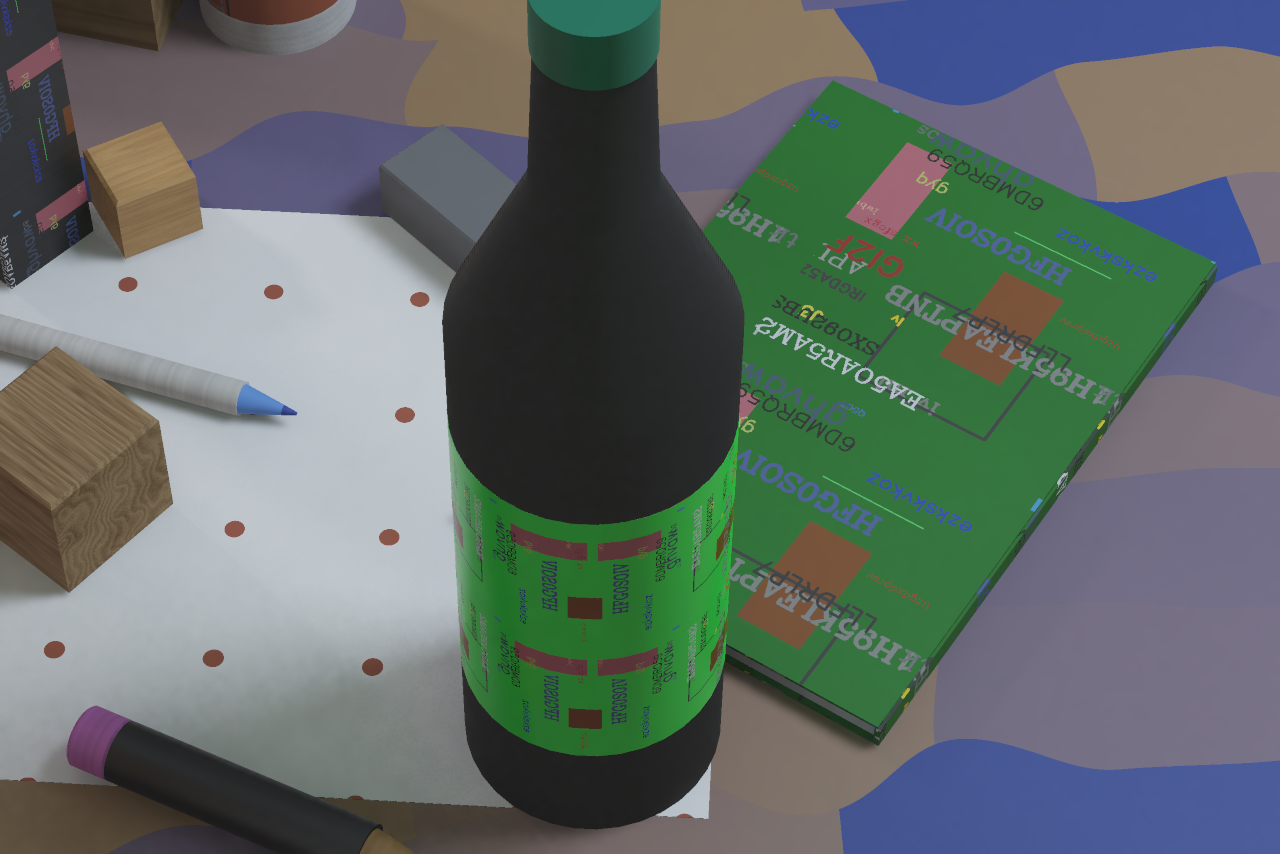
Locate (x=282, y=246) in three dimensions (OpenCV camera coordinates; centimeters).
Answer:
(-11.8, -6.0, 107.0)

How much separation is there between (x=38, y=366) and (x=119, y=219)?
0.279ft

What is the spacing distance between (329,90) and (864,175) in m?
0.188

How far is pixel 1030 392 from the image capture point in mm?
1024

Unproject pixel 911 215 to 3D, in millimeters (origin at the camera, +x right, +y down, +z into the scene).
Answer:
(90, -70, 1069)

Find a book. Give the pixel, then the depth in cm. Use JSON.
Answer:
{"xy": [914, 389], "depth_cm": 102.4}

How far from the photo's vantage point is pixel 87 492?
960 mm

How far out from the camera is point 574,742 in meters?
0.898

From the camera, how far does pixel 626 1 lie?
0.718 meters

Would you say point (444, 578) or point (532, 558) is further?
point (444, 578)

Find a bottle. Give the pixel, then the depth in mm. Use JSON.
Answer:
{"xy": [593, 446], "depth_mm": 791}

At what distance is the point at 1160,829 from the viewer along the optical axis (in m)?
0.938

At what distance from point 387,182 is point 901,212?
0.558 feet

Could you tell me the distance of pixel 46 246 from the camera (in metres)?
1.057

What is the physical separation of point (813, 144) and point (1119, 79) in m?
0.116

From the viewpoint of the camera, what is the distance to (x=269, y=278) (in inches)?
41.79

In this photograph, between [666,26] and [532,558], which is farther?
[666,26]

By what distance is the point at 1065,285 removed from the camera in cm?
105.1
